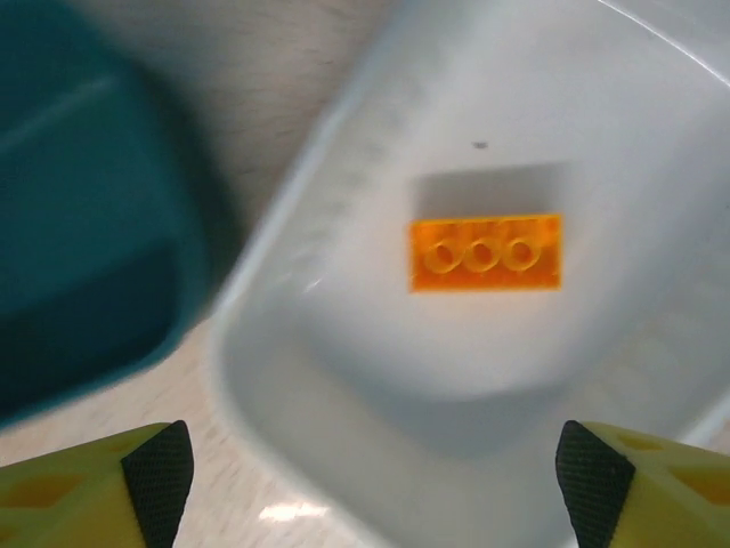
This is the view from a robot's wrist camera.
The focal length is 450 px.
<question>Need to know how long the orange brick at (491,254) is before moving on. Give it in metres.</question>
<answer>0.062 m</answer>
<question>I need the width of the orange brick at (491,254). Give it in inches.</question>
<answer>1.2 in</answer>
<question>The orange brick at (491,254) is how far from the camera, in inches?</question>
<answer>7.5 in</answer>
